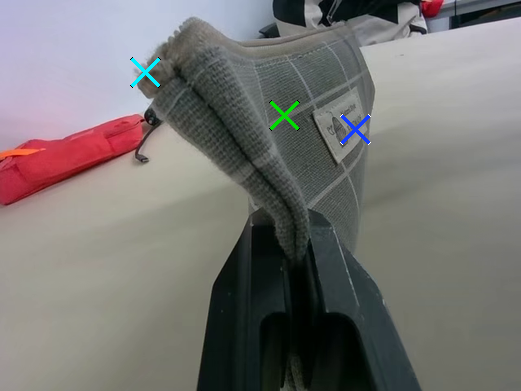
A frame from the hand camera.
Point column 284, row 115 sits 4.3 in from the camera.
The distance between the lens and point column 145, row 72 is 2.4 in.
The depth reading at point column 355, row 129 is 6.0 in.
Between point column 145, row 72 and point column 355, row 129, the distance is 4.5 in.
